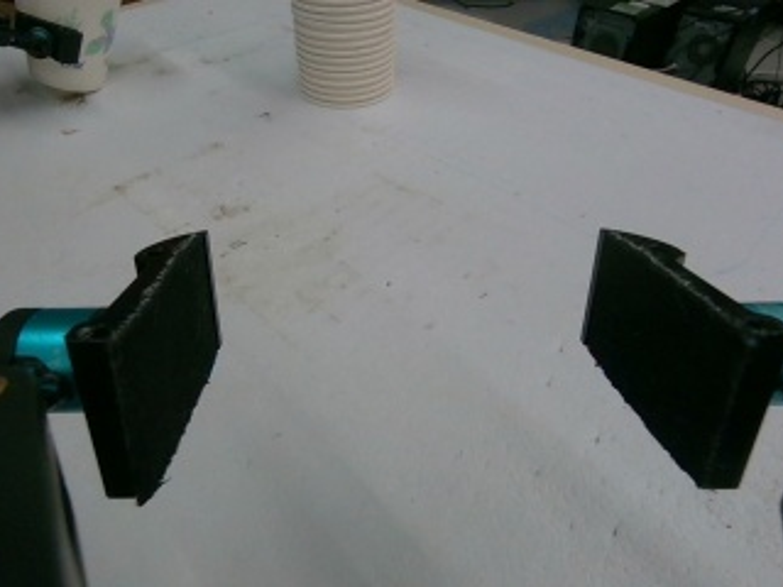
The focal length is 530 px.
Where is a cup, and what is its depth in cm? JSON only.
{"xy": [343, 28], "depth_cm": 34.7}
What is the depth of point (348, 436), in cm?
19.5
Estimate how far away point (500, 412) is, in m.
0.201
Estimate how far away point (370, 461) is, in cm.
18.8
